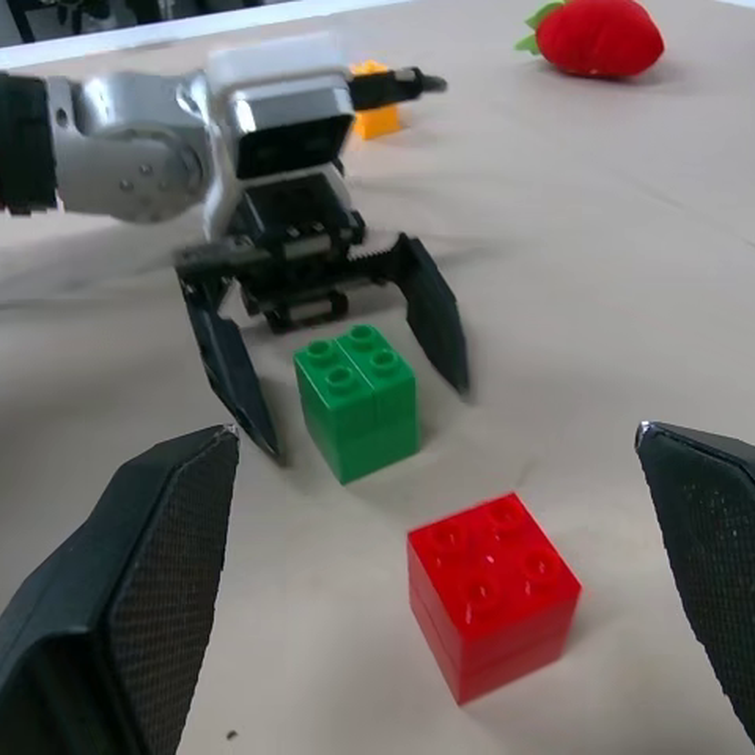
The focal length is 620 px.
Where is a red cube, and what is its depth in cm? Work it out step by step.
Position in the image: (494, 589)
Edge pixels: (456, 513), (532, 672)
Apparent span = √((532 - 456)² + (672 - 513)²) = 176 px
Physical span ≈ 4.4 cm
Distance = focal length × physical span / apparent span = 620 × 4.4 / 176 = 15.5 cm
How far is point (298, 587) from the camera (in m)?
0.18
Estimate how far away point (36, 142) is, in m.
0.26
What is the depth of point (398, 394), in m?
0.20
